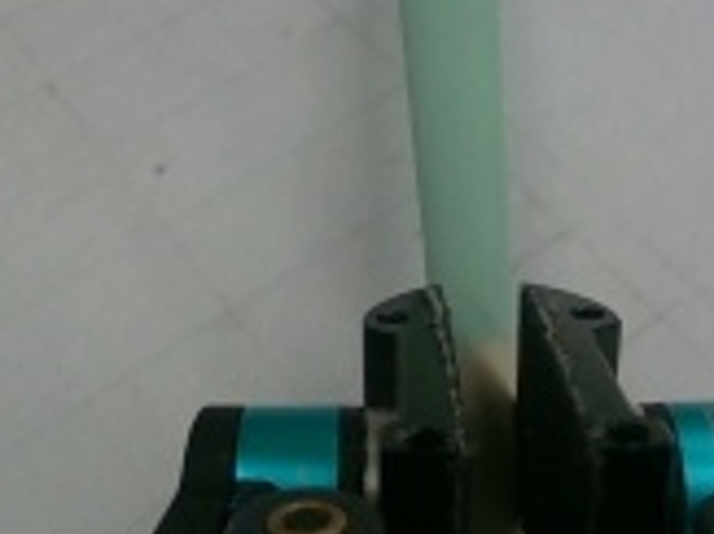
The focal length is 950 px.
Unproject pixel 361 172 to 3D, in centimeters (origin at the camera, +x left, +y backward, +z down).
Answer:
(-0.1, -14.8, -1.4)

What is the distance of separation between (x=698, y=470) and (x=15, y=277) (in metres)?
0.101

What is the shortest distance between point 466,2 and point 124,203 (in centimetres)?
5.9

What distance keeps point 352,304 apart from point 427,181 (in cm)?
2.0

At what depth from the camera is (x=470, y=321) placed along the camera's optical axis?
0.112 m

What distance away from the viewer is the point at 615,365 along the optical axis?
0.093 meters

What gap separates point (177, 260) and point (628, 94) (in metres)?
0.077

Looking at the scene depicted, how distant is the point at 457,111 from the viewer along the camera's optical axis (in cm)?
13.2

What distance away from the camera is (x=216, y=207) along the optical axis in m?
0.145

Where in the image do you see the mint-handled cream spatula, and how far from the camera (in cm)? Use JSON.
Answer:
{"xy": [453, 94], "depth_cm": 13.3}

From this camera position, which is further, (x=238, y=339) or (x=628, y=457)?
(x=238, y=339)

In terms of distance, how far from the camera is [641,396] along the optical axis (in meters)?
0.125

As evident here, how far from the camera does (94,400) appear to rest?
0.415 ft

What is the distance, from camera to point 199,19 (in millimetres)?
169

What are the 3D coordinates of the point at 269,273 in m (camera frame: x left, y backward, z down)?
(0.012, -0.138, 0.001)

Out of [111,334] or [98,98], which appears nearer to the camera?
[111,334]

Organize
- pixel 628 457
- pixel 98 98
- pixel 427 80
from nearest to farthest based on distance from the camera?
pixel 628 457 < pixel 427 80 < pixel 98 98

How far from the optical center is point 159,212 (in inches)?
5.71
